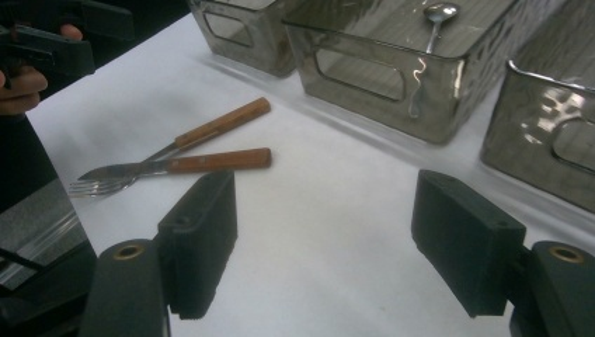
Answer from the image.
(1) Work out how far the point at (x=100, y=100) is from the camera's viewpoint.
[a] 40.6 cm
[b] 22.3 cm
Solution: a
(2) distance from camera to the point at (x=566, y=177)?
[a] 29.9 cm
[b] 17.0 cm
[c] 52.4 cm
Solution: b
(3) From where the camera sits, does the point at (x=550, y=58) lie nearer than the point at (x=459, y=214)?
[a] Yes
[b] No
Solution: b
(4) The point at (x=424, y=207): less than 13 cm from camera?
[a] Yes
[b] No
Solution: a
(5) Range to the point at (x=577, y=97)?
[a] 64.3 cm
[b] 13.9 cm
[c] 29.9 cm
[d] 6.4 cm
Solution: b
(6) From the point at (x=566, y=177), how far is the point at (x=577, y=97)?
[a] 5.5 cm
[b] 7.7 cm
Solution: a
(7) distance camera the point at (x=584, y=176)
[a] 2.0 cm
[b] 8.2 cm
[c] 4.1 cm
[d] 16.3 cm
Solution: d
